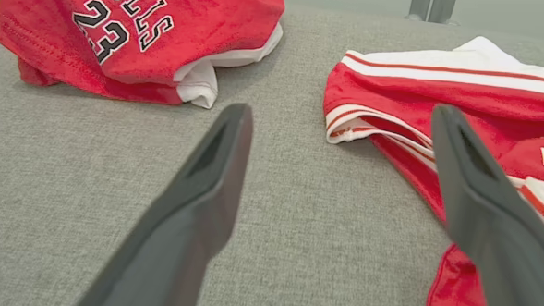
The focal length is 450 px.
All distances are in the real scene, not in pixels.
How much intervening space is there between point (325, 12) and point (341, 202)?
0.259 m

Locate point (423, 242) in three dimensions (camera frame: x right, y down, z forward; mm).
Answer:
(78, 46, 231)

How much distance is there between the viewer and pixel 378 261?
22.4 centimetres

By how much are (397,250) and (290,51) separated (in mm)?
197

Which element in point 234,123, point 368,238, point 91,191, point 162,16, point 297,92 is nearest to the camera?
point 234,123

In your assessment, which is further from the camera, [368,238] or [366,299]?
[368,238]

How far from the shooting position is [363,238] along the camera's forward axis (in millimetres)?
233

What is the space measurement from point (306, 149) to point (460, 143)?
0.189 metres

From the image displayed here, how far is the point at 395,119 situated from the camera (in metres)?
0.255

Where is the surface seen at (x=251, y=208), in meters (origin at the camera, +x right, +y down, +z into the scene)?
(-0.010, 0.029, 0.247)

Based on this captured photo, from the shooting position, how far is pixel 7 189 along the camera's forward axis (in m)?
0.257

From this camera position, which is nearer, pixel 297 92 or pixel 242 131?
pixel 242 131

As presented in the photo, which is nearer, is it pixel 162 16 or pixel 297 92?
pixel 162 16

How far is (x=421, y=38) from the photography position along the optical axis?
40.3 centimetres

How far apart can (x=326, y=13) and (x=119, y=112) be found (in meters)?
0.234

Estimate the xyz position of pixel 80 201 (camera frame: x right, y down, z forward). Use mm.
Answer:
(-99, 24, 251)

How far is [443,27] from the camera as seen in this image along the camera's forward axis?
434 millimetres

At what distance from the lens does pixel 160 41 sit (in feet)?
0.935

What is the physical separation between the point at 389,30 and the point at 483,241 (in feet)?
1.231

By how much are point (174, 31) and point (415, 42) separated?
0.223 m

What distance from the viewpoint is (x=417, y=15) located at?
74.2 centimetres

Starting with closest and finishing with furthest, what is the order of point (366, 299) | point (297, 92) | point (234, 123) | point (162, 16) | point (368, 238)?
1. point (234, 123)
2. point (366, 299)
3. point (368, 238)
4. point (162, 16)
5. point (297, 92)

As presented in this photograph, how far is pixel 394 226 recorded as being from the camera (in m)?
0.237
